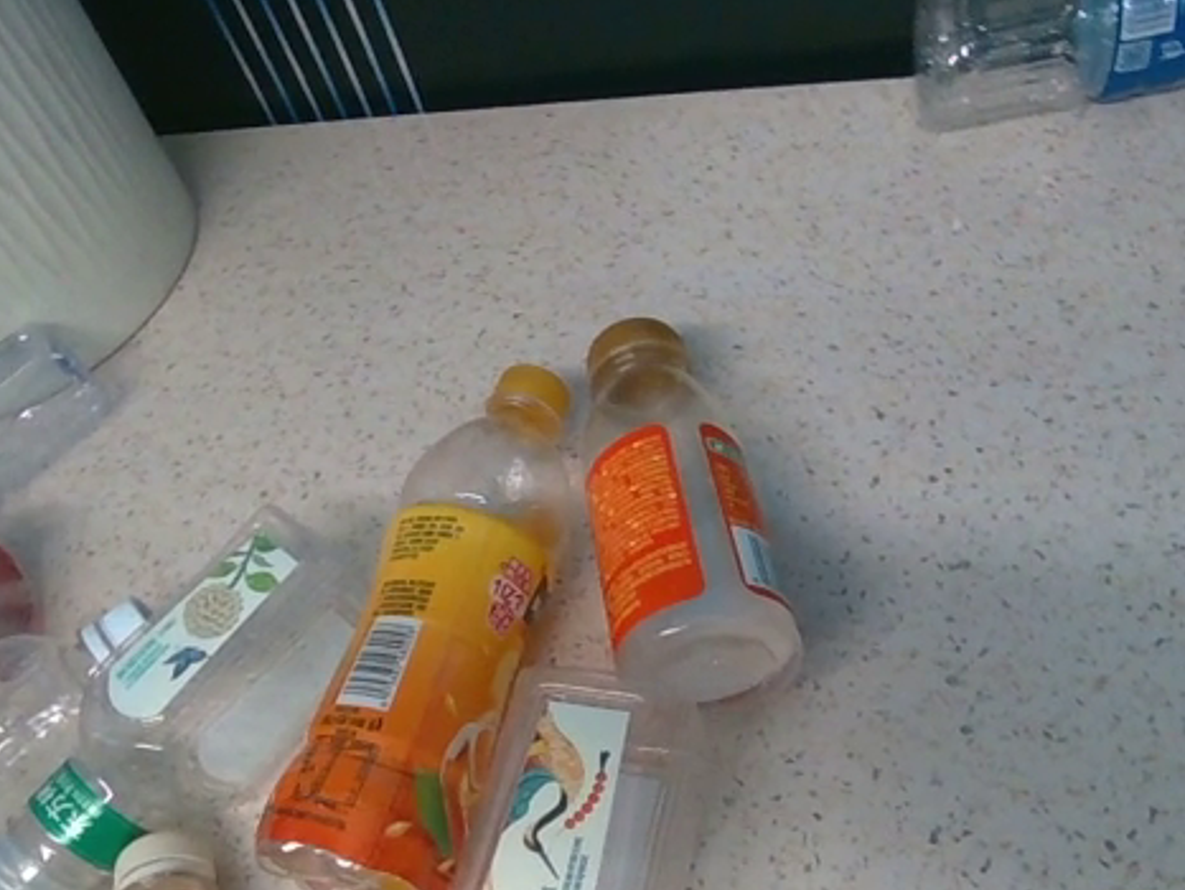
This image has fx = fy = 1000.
Input: If this scene were split into depth-ordered layers for compositing, would the layer for the yellow-labelled orange bottle at <369, 812> sit above the layer for the blue-labelled bottle at <1026, 36>?
Output: yes
Input: Placing cropped thumbnails of the blue-labelled bottle at <1026, 36> and the yellow-labelled orange bottle at <369, 812> side by side in their original left-to-right order, which would be at the left end, the yellow-labelled orange bottle at <369, 812> or the blue-labelled bottle at <1026, 36>?
Output: the yellow-labelled orange bottle
Input: For the blue-labelled bottle at <1026, 36> to have a larger x coordinate than the yellow-labelled orange bottle at <369, 812>, which way must the x-axis increase across the image: right or left?
Output: right
